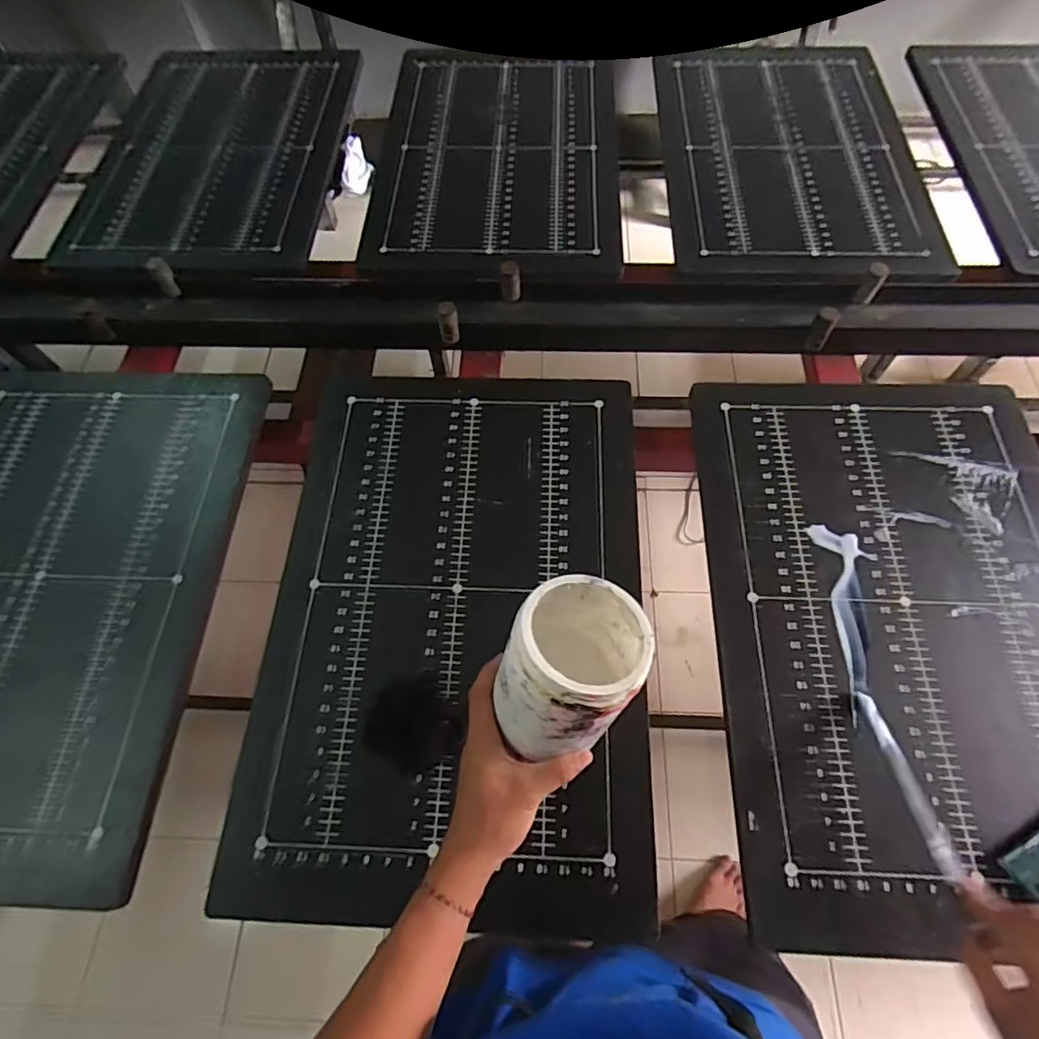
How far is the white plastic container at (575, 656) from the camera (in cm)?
45.0
